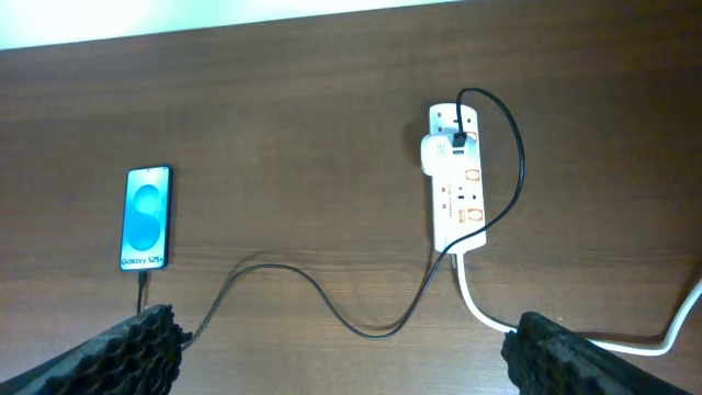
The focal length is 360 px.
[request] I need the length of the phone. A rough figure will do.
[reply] 16 centimeters
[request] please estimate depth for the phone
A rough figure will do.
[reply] 55 centimeters
